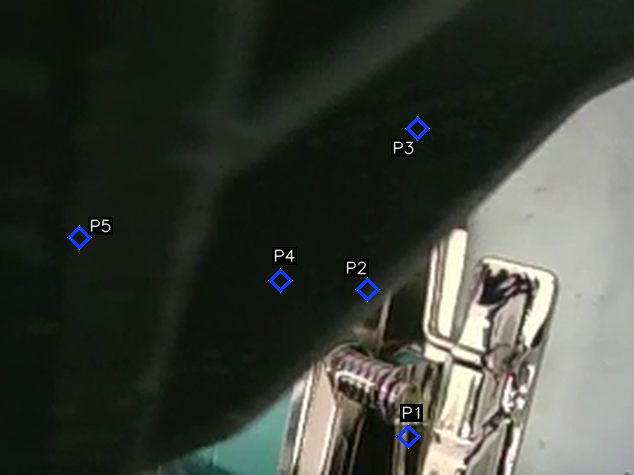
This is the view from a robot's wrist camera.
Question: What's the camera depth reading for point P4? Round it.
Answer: 5 cm.

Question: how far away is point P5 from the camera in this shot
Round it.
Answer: 3 cm.

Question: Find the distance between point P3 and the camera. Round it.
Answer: 5 cm.

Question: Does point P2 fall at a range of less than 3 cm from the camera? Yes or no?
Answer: No.

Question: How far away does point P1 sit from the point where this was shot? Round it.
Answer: 11 cm.

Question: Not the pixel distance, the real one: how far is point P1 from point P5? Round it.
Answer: 9 cm.

